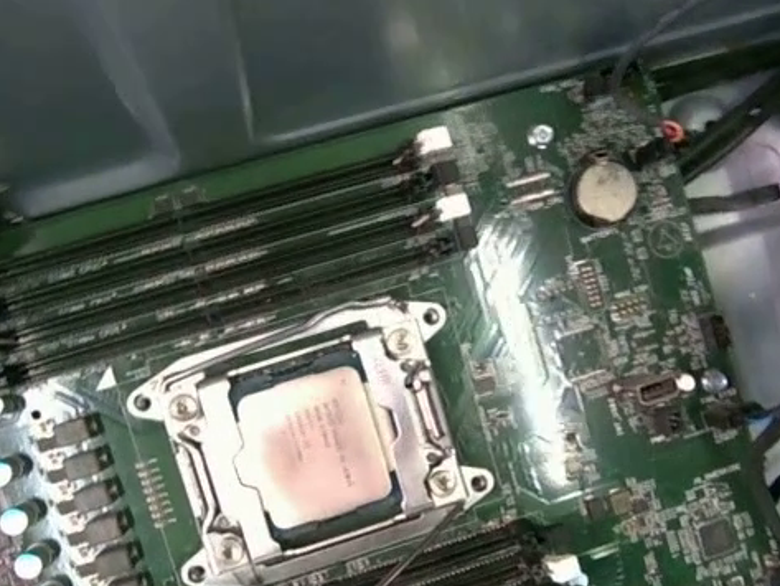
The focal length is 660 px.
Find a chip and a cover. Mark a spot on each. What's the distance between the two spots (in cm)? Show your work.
Chip: at (315, 451), depth ≈ 20.0 cm
Cover: at (406, 406), depth ≈ 20.4 cm
Offset across the image ≈ 3.1 cm
Depth offset = 20.4 − 20.0 = 0.4 cm
Total distance = √(offset across the image² + depth offset²) = √(3.1² + 0.4²) = 3.1 cm
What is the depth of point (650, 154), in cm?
20.9
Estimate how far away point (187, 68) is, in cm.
14.1
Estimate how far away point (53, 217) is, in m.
0.198
